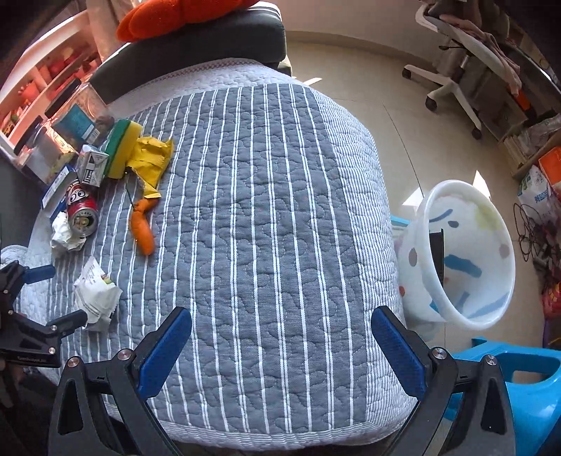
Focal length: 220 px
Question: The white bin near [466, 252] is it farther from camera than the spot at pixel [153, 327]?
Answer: yes

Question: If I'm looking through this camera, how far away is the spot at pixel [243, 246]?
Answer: about 23.4 centimetres

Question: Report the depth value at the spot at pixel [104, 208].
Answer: about 25.3 centimetres

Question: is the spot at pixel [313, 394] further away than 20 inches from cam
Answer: no

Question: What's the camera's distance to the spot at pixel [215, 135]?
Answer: about 28.3 centimetres

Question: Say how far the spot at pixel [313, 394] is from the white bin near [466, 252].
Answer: about 34.2 centimetres

